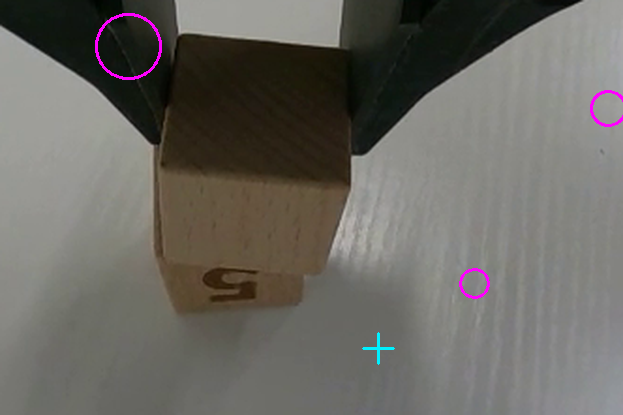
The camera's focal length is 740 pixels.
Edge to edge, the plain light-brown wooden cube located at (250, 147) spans 3.1 cm.
